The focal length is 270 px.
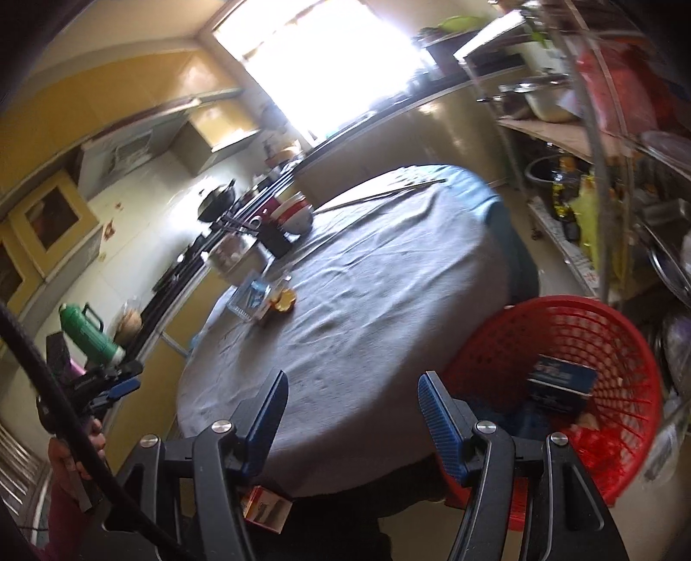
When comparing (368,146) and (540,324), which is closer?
(540,324)

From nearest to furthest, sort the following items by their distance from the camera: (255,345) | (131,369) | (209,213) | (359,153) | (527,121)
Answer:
(131,369)
(255,345)
(527,121)
(209,213)
(359,153)

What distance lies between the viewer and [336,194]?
171.8 cm

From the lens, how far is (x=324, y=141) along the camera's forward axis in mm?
1928

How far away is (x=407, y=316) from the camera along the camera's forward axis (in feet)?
0.921

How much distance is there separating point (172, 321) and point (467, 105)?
1.801 meters

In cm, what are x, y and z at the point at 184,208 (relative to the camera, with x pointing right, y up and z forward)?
(-112.4, 65.4, 147.5)

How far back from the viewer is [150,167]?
1257 mm

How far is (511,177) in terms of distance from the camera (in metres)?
1.308

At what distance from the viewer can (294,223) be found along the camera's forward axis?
74.2 centimetres

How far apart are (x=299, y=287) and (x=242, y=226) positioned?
38.0cm

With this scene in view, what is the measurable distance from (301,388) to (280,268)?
1.491 ft

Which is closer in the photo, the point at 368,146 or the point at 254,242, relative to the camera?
the point at 254,242

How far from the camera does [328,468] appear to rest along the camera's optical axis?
238mm

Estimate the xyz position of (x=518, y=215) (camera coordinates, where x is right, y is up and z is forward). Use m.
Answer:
(0.891, 0.467, 1.142)

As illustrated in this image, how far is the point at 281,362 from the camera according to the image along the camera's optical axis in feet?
1.230

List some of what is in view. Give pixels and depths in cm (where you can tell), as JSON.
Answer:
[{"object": "red basket", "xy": [605, 345]}, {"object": "dark blue box", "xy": [562, 380], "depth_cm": 23.2}]

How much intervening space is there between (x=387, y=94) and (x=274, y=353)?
5.670ft
